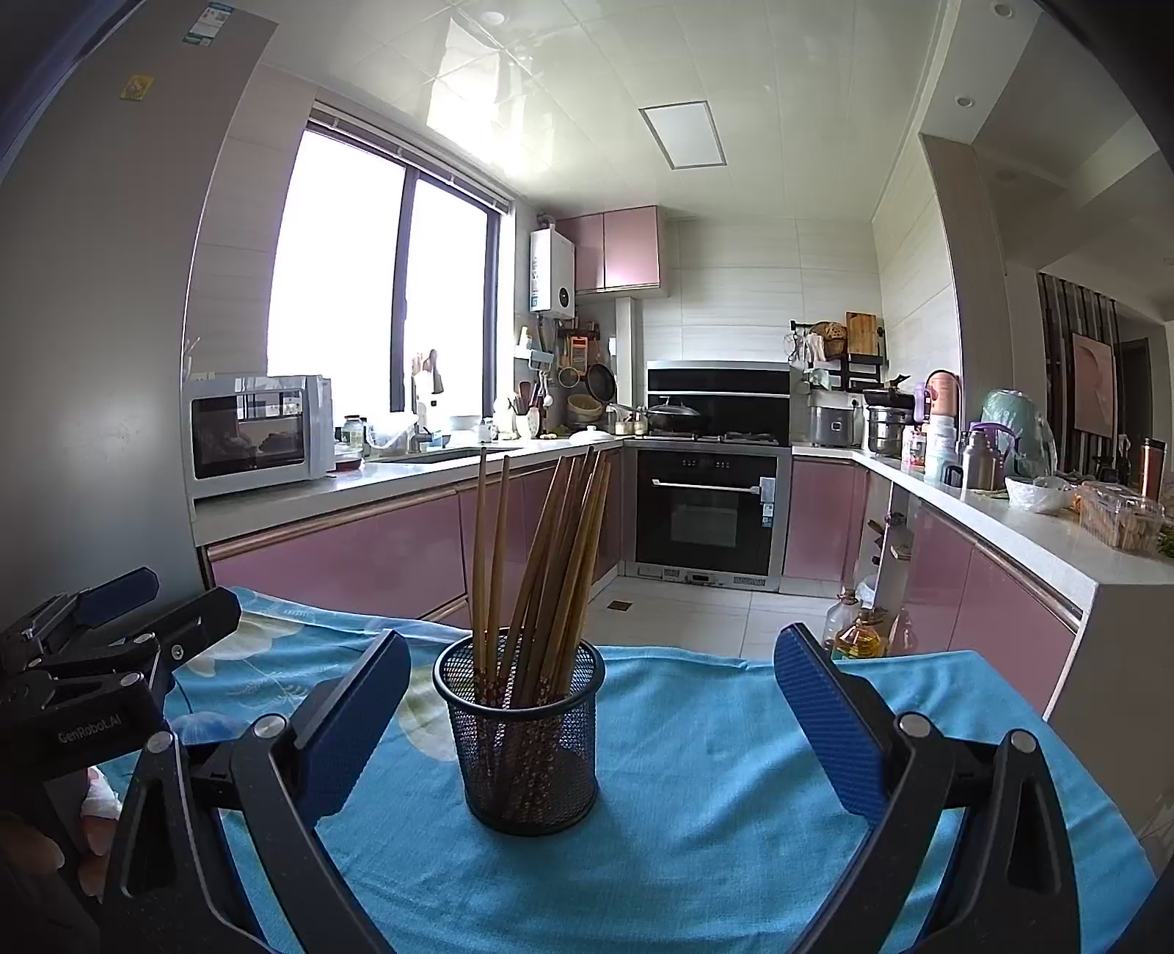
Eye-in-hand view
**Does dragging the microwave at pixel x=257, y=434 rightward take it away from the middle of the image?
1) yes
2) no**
2)

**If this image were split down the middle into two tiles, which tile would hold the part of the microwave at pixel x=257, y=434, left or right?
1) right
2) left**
2)

